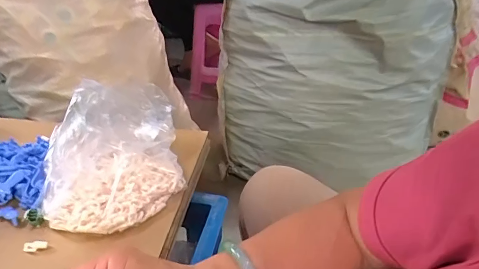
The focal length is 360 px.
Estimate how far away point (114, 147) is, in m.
0.41
